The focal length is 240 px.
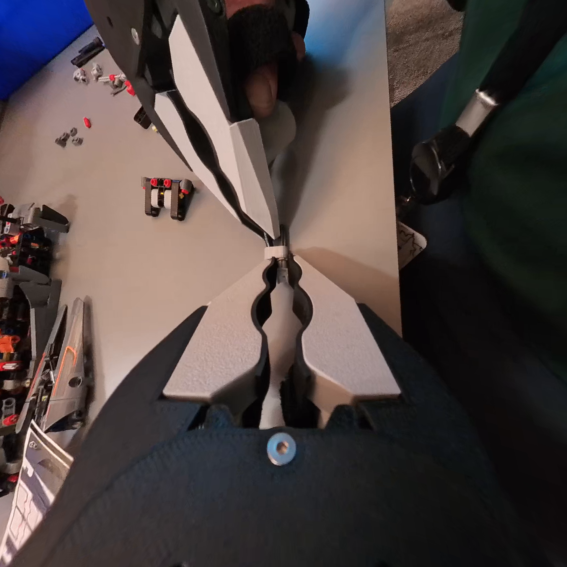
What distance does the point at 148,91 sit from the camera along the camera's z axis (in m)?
0.136

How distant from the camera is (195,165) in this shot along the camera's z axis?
14.8 centimetres

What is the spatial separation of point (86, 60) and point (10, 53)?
0.145m

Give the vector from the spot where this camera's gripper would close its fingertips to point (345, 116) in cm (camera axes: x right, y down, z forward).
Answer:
(4.1, -9.4, 0.5)

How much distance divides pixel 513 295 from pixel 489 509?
10.3cm

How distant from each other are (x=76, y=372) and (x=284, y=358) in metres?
0.181

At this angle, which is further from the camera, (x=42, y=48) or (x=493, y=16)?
(x=42, y=48)

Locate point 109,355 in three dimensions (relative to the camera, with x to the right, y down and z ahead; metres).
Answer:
(-0.147, 0.061, 0.201)

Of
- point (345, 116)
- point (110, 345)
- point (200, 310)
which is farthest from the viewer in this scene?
point (110, 345)

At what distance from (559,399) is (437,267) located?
0.093 meters

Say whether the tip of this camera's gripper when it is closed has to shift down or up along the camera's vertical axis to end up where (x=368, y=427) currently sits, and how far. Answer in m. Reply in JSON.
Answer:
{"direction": "down", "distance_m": 0.051}

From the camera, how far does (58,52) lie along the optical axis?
1.154ft

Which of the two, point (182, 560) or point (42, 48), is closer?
point (182, 560)

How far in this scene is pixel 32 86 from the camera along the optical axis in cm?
37.2

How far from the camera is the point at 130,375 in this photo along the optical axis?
0.068m

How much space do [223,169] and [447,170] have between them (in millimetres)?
108

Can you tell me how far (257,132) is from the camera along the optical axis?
11.6 cm

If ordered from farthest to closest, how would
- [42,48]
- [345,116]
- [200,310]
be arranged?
[42,48] > [345,116] > [200,310]

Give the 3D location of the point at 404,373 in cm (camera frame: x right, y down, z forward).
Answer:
(3.5, 2.6, 6.9)

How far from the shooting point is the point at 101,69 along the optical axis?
297 millimetres

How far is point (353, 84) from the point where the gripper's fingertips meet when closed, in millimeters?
127

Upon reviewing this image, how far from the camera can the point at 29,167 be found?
32.5 centimetres

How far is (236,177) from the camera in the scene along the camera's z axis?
125 millimetres

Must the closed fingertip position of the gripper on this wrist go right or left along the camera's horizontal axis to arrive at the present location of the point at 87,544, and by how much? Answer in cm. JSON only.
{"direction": "left", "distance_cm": 3.1}

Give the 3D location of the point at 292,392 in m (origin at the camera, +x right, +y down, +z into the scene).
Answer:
(0.005, 0.063, 0.137)

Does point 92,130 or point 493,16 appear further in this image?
point 92,130

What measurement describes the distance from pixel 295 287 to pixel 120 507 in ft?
0.264
